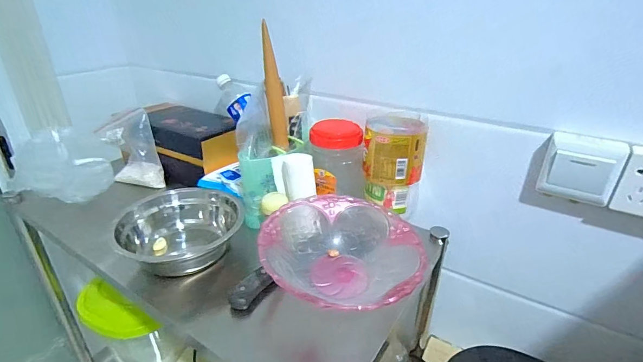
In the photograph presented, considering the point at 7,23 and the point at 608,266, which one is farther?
the point at 7,23

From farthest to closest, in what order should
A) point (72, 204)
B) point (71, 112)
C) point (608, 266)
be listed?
point (71, 112)
point (72, 204)
point (608, 266)

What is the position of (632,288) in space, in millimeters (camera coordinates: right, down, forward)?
(466, 161, 537)

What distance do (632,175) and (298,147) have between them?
490 mm

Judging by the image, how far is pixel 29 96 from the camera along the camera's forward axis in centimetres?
84.7

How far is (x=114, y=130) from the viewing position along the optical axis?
751 millimetres

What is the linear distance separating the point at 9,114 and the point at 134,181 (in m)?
0.382

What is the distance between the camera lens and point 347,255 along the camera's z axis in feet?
1.857

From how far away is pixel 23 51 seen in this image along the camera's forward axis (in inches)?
31.79

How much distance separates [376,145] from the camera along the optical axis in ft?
1.811

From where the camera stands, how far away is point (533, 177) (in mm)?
538

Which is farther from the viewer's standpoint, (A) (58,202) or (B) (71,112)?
(B) (71,112)

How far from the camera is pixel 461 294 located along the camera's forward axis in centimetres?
73.6

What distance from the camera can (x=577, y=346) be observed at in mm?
621

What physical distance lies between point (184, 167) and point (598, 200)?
0.755 m

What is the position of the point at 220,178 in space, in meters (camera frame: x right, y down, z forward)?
(-0.200, -0.006, 0.714)

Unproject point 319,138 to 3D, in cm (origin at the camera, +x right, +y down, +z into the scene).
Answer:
(-0.3, -7.3, 61.6)

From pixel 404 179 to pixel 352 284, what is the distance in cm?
18.2

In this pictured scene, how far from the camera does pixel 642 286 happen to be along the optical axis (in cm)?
52.8

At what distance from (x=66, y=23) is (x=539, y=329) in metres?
1.176

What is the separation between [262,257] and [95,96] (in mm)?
734

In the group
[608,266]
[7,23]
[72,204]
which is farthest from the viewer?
[7,23]

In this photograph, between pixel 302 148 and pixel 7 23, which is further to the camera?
pixel 7 23
